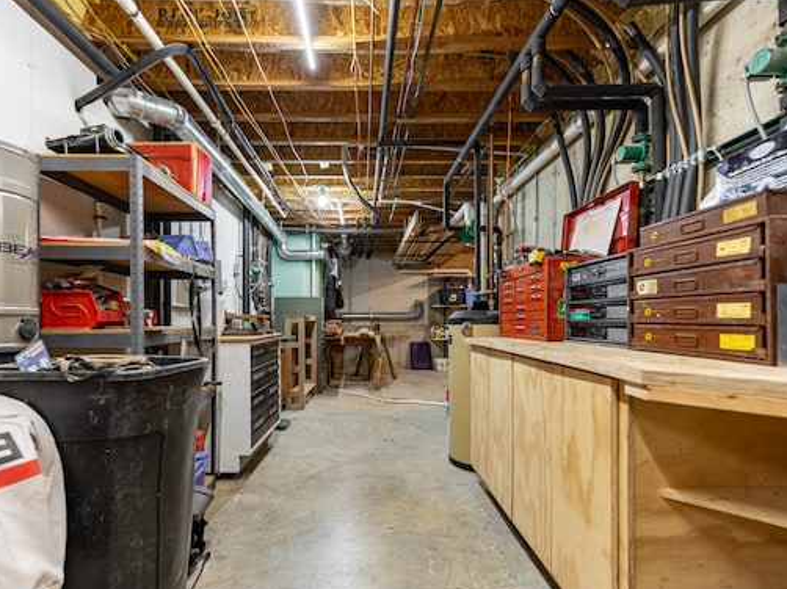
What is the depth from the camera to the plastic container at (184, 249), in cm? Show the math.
Opposite edges: (160, 237), (213, 255)
Physical size across the line of sight ≈ 31.3 cm
Apparent size = √((213 − 160)² + (255 − 237)²) = 56 px
Focal length ≈ 370 px
Depth = focal length × physical size / apparent size = 370 × 31.3 / 56 = 206.8 cm
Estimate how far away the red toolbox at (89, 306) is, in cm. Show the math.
Opposite edges: (40, 308), (128, 308)
Physical size across the line of sight ≈ 35.2 cm
Apparent size = 128 − 40 = 88 px
Depth = focal length × physical size / apparent size = 370 × 35.2 / 88 = 148.0 cm
